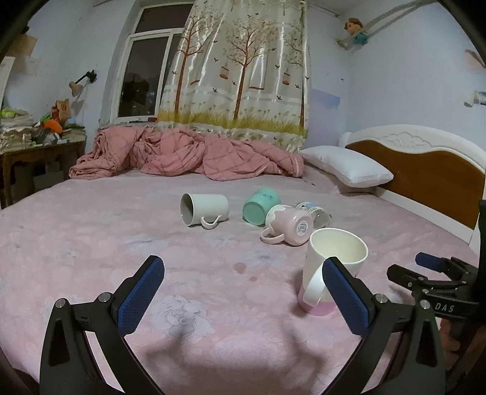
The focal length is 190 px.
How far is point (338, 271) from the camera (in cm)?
8.9
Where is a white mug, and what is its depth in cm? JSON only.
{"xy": [203, 210], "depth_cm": 44.4}
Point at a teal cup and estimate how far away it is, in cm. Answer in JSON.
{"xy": [261, 206], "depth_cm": 48.3}
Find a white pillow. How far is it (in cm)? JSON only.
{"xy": [346, 169], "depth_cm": 90.3}
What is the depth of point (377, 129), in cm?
106.8
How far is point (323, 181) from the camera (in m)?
1.130
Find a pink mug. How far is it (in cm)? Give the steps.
Position in the image: (289, 224)
Edge pixels: (284, 240), (294, 208)
Apparent size = √((294 − 284)² + (240 − 208)²) = 34 px
True size ≈ 7.5 cm
Depth = focal length × true size ÷ apparent size = 190 × 7.5 ÷ 34 = 41.9 cm
